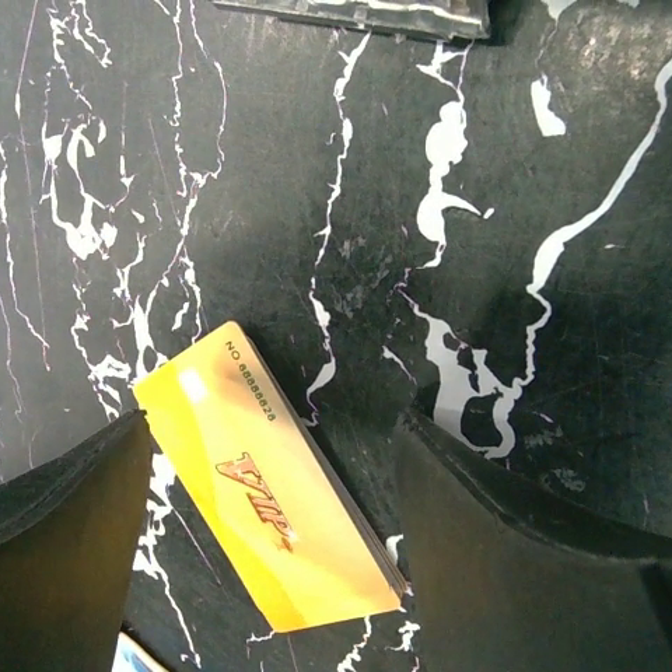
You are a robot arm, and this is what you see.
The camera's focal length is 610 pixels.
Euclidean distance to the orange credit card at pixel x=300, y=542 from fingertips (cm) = 5
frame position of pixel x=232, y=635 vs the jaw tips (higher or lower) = lower
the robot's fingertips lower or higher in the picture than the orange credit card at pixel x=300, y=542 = higher
